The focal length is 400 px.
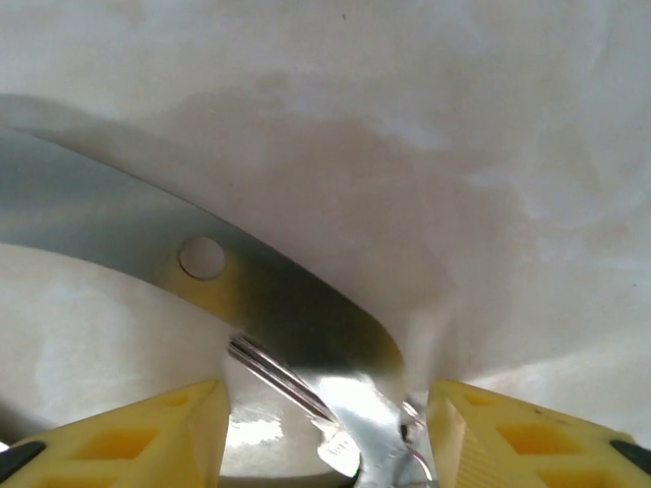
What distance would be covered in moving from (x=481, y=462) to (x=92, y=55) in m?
0.099

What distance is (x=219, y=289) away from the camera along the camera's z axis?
0.085 m

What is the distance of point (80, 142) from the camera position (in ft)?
0.256

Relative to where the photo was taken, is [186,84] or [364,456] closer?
[186,84]

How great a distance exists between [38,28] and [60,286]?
0.050 meters

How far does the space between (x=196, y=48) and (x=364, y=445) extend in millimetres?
96

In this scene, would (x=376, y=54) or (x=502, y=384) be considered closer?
(x=376, y=54)

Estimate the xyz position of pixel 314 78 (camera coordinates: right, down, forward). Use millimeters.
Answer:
(-2, -34, 79)

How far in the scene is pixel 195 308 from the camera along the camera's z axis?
0.089 m

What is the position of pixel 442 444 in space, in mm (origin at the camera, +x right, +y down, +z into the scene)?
(24, 41, 82)

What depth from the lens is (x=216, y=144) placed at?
0.080 meters

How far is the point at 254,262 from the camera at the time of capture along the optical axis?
8.5 cm

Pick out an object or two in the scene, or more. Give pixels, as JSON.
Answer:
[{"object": "keyring", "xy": [305, 306]}]

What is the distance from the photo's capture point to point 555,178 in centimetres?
8.9

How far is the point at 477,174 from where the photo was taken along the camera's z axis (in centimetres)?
8.7

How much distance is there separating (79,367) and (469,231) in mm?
94

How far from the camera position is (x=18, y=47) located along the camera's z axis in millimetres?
73
